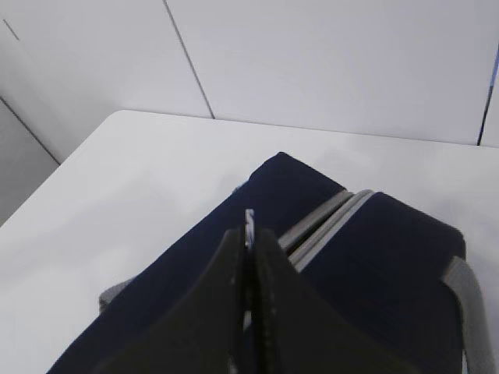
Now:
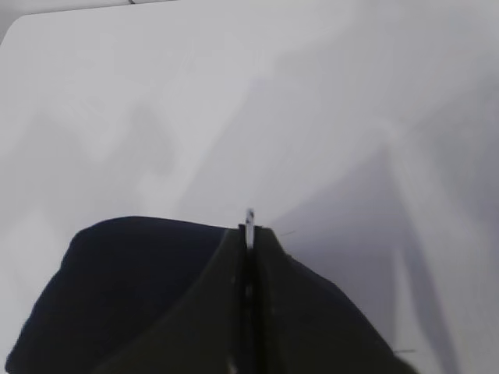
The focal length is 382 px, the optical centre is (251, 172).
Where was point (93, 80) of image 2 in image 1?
[167, 164]
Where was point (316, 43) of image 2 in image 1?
[346, 168]
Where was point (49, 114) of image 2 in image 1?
[124, 182]
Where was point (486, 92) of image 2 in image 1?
[469, 220]
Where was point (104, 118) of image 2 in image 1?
[170, 192]
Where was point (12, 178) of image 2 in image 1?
[77, 225]
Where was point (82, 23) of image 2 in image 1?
[167, 124]
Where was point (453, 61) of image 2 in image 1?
[447, 197]
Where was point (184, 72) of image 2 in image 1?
[242, 170]
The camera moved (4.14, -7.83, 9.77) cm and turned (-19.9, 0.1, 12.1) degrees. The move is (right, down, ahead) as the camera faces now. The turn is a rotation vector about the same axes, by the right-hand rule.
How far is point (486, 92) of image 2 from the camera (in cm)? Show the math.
In image 1: (469, 220)
Lens distortion: small
With the camera's turn undone = (469, 220) rotated by (19.9, -0.1, -12.1) degrees = (468, 37)
Shift in y = 37 - 92 = -55 px
Pixels from centre = 37 - 172 = -135 px
Depth = (focal length · move down - pixels from centre · move ahead) / shift = (382 · (-7.83) - (-135) · 9.77) / (-55) = (-2991.06 - (-1318.95)) / (-55) = -1672.11 / (-55) = 30.4 cm
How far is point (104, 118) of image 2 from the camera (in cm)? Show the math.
In image 1: (170, 192)
Lens distortion: small
With the camera's turn undone = (170, 192) rotated by (19.9, -0.1, -12.1) degrees = (158, 75)
Shift in x = 158 - 104 = 54 px
Pixels from centre = 158 - 251 = -93 px
Depth = (focal length · move right - pixels from centre · move ahead) / shift = (382 · 4.14 - (-93) · 9.77) / 54 = (1581.48 - (-908.61)) / 54 = 2490.09 / 54 = 46.1 cm
